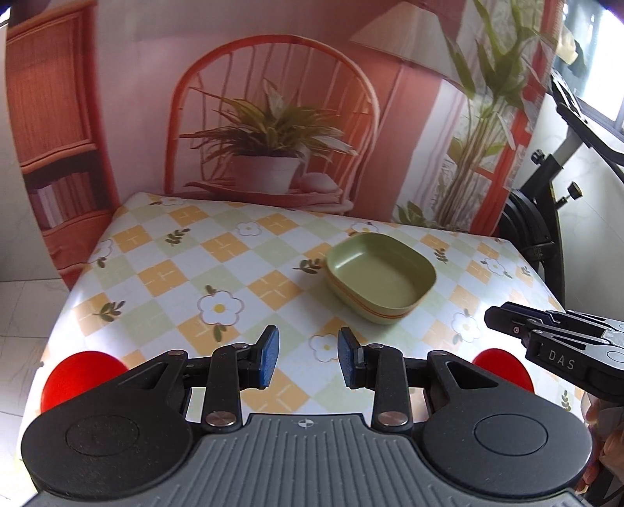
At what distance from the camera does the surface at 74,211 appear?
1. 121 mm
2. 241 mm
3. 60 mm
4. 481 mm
4
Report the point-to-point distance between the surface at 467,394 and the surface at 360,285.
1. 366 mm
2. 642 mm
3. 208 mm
1
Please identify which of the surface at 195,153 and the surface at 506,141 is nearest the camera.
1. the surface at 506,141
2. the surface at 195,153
2
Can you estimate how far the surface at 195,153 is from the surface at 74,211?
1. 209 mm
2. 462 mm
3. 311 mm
3
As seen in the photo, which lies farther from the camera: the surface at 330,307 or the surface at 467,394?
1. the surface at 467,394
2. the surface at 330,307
2
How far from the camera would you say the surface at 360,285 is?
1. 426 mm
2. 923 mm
1
